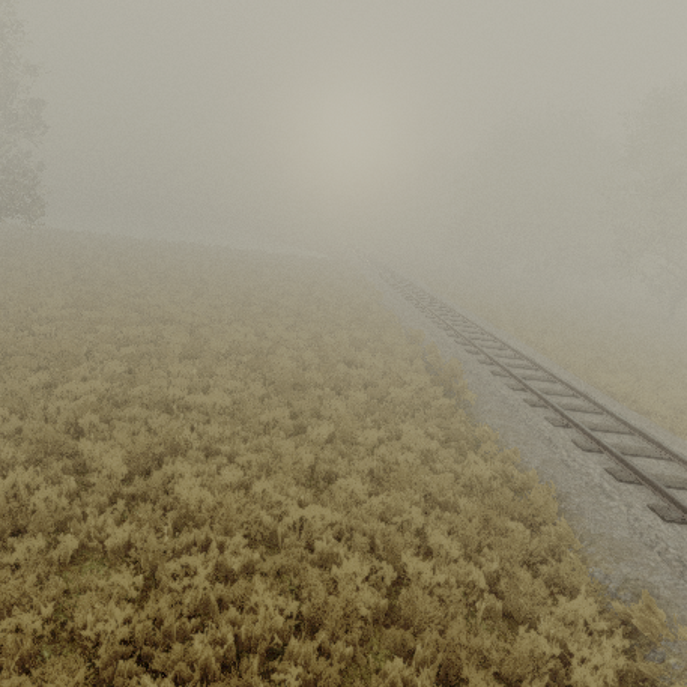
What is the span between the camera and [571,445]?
36.2 feet

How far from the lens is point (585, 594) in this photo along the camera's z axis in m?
6.41

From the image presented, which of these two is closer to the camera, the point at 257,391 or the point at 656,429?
the point at 257,391

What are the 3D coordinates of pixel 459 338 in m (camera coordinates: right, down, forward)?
(4.66, -0.23, 20.09)

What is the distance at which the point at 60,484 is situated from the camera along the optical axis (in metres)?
7.17

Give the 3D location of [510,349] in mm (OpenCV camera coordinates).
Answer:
(6372, 191, 19157)

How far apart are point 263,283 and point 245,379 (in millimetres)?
17502

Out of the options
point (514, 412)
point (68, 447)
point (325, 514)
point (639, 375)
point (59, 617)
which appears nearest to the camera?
point (59, 617)

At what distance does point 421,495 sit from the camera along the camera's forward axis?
8.61 meters

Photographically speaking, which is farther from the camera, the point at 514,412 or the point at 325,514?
the point at 514,412

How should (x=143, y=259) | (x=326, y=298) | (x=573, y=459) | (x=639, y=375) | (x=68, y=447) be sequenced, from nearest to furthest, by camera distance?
(x=68, y=447) < (x=573, y=459) < (x=639, y=375) < (x=326, y=298) < (x=143, y=259)

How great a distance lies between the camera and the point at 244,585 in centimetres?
591

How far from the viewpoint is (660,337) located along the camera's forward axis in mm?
30148

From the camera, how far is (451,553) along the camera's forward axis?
704 centimetres

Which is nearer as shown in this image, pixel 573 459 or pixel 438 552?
pixel 438 552

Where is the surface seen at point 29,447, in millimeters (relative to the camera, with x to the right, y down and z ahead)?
(-5248, 1721, 7708)

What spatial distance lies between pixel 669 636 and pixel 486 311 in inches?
953
